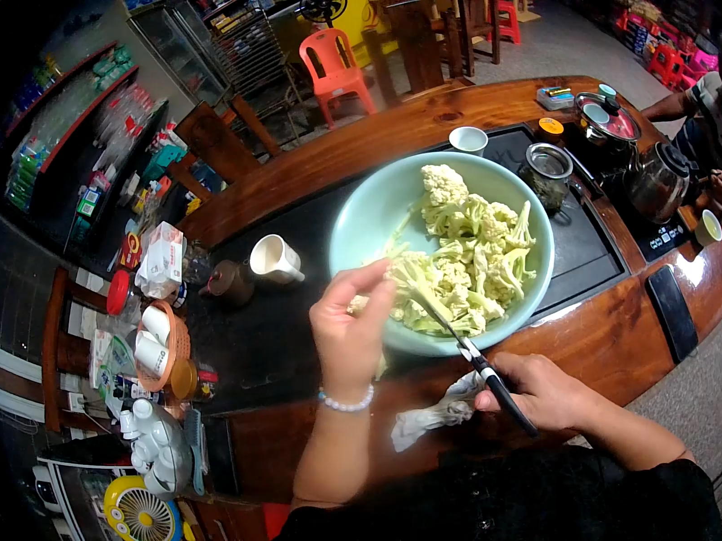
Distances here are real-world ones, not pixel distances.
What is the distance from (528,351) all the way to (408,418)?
0.192 metres

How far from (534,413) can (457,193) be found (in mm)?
333

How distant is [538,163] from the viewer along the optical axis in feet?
1.179

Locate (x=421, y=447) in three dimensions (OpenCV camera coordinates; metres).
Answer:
(0.079, 0.249, 0.326)

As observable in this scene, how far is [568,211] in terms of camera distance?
399 millimetres

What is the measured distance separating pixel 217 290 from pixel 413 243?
391mm

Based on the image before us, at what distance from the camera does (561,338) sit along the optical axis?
31.6cm

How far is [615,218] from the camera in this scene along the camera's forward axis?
350 millimetres

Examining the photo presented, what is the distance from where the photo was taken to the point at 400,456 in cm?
32.9

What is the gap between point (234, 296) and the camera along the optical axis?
0.526m

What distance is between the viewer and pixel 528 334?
33.7 centimetres

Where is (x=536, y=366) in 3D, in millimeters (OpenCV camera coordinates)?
(167, 92, 218)

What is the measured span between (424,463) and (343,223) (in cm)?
37.4

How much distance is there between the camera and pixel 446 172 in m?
0.400

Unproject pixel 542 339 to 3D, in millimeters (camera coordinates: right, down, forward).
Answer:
(256, 97, 326)

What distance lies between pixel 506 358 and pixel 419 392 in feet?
0.570

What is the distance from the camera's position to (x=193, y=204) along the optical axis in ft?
5.725
